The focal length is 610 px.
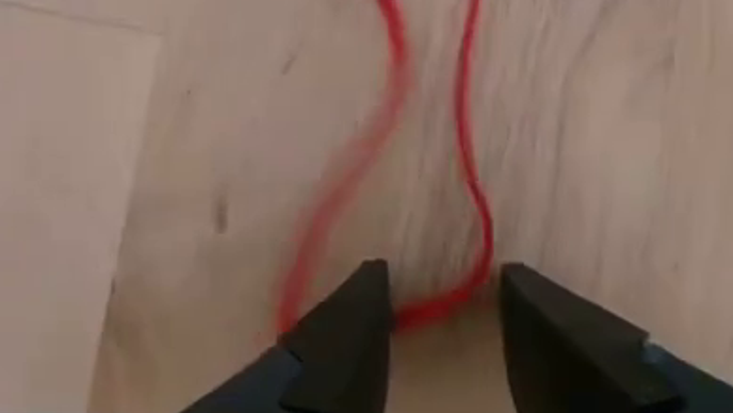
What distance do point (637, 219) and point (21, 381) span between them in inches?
3.99

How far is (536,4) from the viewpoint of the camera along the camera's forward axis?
98 millimetres

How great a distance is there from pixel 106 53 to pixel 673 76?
92 millimetres

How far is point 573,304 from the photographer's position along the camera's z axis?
0.279 ft

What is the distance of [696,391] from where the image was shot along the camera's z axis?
61mm

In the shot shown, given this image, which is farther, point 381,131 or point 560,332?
point 381,131

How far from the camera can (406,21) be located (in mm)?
98

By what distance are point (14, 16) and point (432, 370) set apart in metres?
0.09

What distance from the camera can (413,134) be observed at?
98 mm

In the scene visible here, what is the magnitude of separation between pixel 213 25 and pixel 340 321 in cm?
5.1

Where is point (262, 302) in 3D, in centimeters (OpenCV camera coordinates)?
(-1.6, 1.5, 9.8)

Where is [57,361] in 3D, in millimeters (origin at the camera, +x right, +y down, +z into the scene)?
(-48, 24, 97)

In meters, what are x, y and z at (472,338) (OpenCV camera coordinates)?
(0.017, 0.021, 0.099)

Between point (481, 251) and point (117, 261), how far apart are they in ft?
0.19

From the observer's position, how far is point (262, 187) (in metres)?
0.10

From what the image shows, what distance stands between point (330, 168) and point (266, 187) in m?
0.01

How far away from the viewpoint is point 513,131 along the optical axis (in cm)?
9.8

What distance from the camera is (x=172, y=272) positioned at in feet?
0.32

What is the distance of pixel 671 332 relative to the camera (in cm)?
9.8

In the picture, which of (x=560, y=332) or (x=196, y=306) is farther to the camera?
(x=196, y=306)
